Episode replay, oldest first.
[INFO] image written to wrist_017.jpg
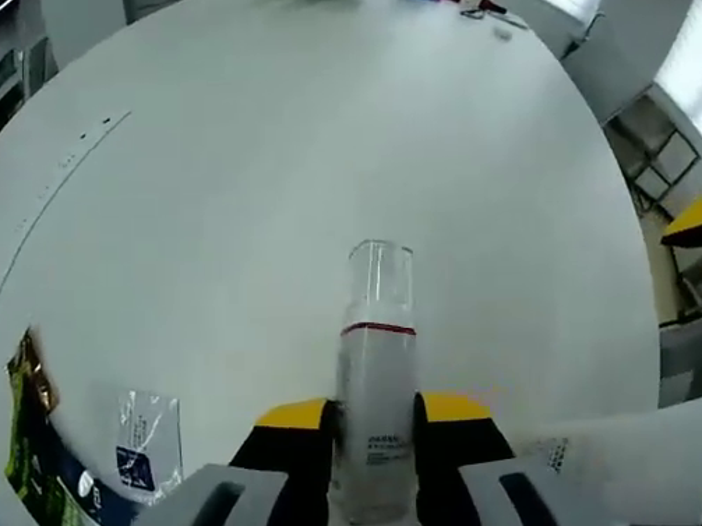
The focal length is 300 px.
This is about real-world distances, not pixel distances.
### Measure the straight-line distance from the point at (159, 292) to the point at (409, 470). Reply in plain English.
Straight-line distance, the point at (159, 292) to the point at (409, 470): 152 mm.

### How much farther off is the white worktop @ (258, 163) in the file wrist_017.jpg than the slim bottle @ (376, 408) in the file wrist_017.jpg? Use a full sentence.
The white worktop @ (258, 163) in the file wrist_017.jpg sits deeper in the scene than the slim bottle @ (376, 408) in the file wrist_017.jpg, by 95 mm.

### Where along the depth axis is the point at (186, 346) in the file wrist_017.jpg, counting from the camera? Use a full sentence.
The point at (186, 346) in the file wrist_017.jpg appears at a camera distance of 131 mm.

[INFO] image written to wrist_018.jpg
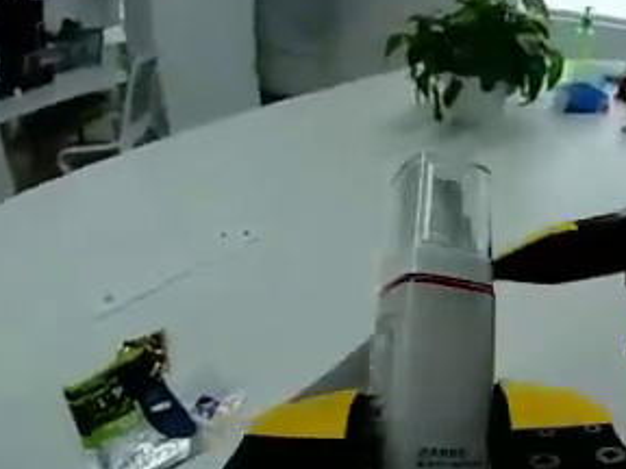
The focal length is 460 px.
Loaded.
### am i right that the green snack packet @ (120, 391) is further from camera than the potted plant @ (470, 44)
No

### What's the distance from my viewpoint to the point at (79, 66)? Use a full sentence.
The camera's distance to the point at (79, 66) comes out to 3308 mm.

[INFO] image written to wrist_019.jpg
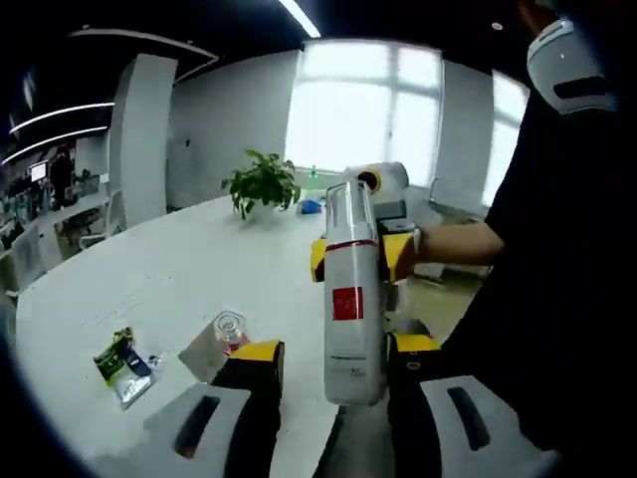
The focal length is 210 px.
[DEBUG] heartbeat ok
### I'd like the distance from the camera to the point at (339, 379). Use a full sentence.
The point at (339, 379) is at a depth of 84 mm.

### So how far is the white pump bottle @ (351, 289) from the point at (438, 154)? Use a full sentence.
The actual distance between the white pump bottle @ (351, 289) and the point at (438, 154) is close to 2402 mm.

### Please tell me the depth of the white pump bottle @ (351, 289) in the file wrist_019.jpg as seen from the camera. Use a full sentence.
From the lens, the white pump bottle @ (351, 289) in the file wrist_019.jpg is about 96 mm away.

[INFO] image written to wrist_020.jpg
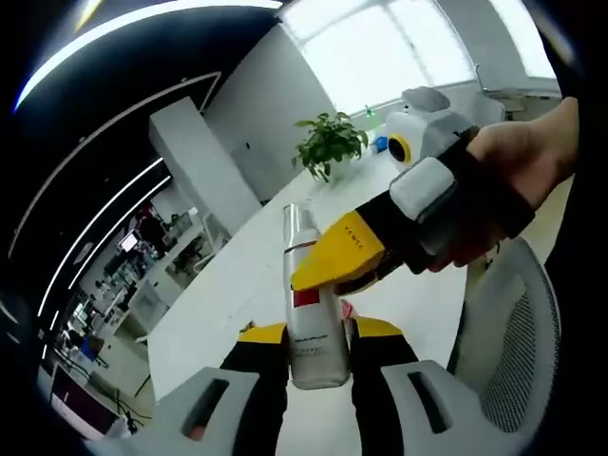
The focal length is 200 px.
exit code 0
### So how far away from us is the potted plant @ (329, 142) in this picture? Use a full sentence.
The potted plant @ (329, 142) is at a depth of 866 mm.

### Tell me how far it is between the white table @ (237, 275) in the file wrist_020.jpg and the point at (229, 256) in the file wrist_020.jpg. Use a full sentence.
The Euclidean distance from the white table @ (237, 275) in the file wrist_020.jpg to the point at (229, 256) in the file wrist_020.jpg measures 262 mm.

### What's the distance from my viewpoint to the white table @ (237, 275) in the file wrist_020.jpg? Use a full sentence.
The white table @ (237, 275) in the file wrist_020.jpg appears at a camera distance of 766 mm.

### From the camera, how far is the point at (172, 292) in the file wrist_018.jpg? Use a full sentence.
The point at (172, 292) in the file wrist_018.jpg lies at roughly 588 mm from the camera.

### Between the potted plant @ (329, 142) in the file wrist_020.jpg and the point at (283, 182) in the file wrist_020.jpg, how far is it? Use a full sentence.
distance from the point at (283, 182) in the file wrist_020.jpg to the potted plant @ (329, 142) in the file wrist_020.jpg is roughly 2672 mm

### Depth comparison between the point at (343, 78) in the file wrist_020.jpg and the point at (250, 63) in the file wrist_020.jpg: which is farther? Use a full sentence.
Of the two, the point at (343, 78) in the file wrist_020.jpg and the point at (250, 63) in the file wrist_020.jpg, the farther is the point at (250, 63) in the file wrist_020.jpg.

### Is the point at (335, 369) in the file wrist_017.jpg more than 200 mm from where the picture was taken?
No

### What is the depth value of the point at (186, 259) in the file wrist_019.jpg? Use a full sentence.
The distance between the lens and the point at (186, 259) in the file wrist_019.jpg is 623 mm.

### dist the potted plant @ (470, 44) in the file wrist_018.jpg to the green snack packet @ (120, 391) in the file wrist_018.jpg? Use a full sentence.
From the potted plant @ (470, 44) in the file wrist_018.jpg to the green snack packet @ (120, 391) in the file wrist_018.jpg it is 849 mm.

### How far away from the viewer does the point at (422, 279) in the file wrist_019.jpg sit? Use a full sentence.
The point at (422, 279) in the file wrist_019.jpg sits 2191 mm from the camera.

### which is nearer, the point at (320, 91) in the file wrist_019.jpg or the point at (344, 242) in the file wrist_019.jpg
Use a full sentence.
Depth-wise, of the point at (320, 91) in the file wrist_019.jpg and the point at (344, 242) in the file wrist_019.jpg, the nearer is the point at (344, 242) in the file wrist_019.jpg.

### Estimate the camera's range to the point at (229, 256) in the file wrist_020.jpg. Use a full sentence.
The camera is separated from the point at (229, 256) in the file wrist_020.jpg by 990 mm.

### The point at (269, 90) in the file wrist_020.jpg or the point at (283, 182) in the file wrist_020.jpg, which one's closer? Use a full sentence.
The nearer to the camera, of the point at (283, 182) in the file wrist_020.jpg and the point at (269, 90) in the file wrist_020.jpg, is the point at (269, 90) in the file wrist_020.jpg.

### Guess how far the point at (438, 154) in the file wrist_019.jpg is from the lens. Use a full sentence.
The distance between the lens and the point at (438, 154) in the file wrist_019.jpg is 1922 mm.

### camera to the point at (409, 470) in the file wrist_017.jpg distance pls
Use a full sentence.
From the lens, the point at (409, 470) in the file wrist_017.jpg is about 85 mm away.

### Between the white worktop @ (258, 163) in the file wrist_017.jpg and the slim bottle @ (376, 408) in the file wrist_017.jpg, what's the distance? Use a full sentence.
The distance separating the white worktop @ (258, 163) in the file wrist_017.jpg and the slim bottle @ (376, 408) in the file wrist_017.jpg is roughly 171 mm.

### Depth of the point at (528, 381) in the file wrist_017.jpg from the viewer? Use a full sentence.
The point at (528, 381) in the file wrist_017.jpg is at a depth of 137 mm.

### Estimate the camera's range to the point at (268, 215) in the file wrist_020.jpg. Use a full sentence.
The camera depth at the point at (268, 215) in the file wrist_020.jpg is 1174 mm.

